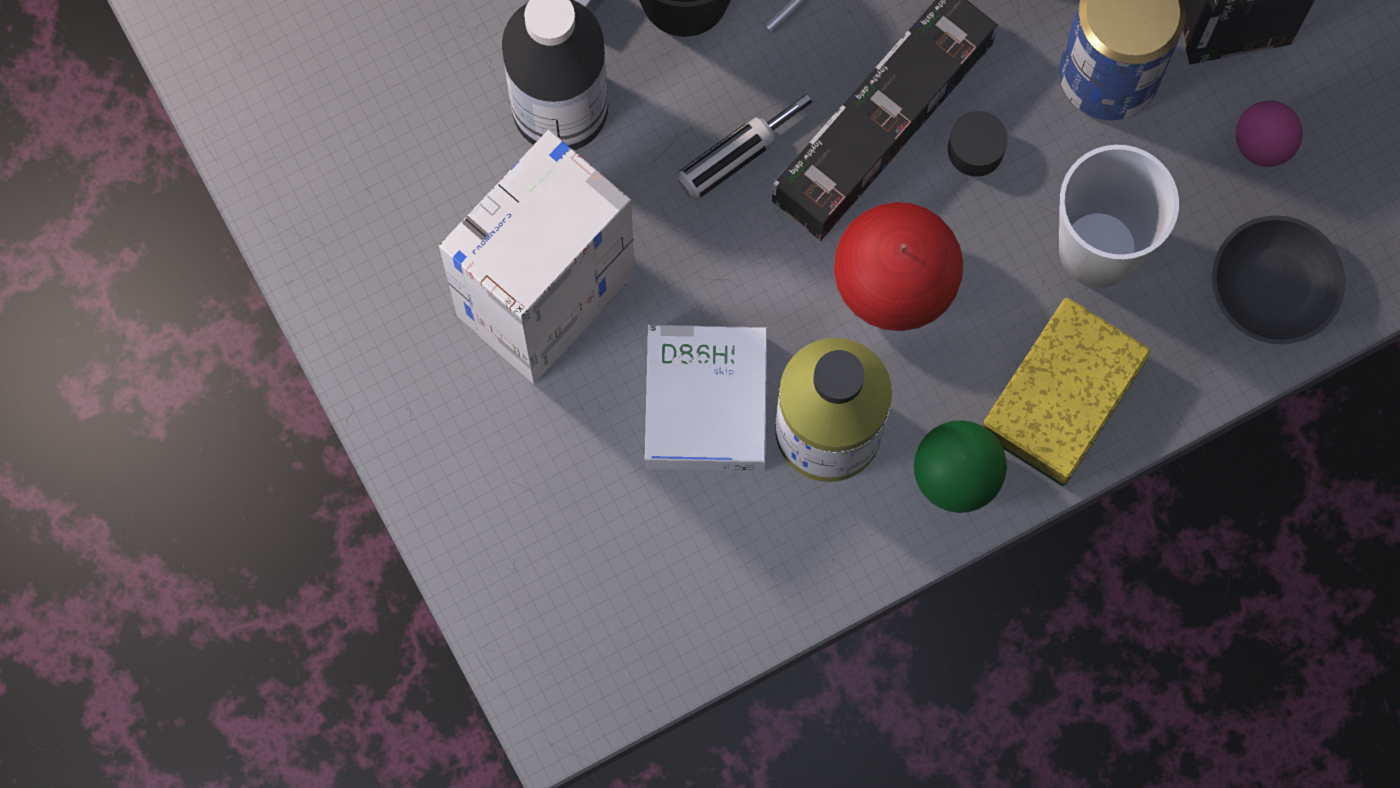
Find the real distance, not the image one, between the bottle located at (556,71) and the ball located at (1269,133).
0.46 metres
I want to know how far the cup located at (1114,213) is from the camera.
2.16 metres
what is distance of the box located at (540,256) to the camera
1.99 metres
